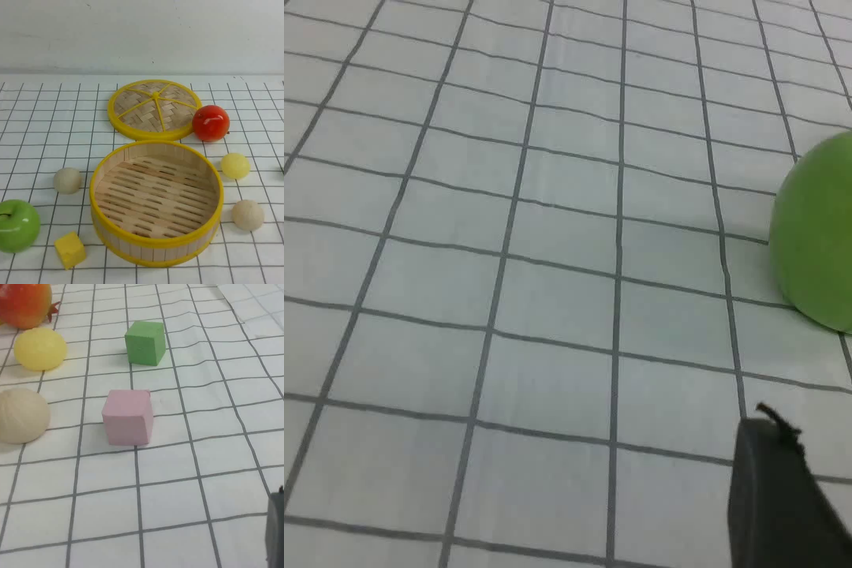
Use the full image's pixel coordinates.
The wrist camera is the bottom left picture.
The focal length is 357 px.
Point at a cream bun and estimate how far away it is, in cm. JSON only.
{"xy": [18, 415], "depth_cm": 29.3}
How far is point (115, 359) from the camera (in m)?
0.405
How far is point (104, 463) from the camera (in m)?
0.290
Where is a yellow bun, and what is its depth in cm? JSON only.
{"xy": [40, 349], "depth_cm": 37.6}
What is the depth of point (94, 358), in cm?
41.0
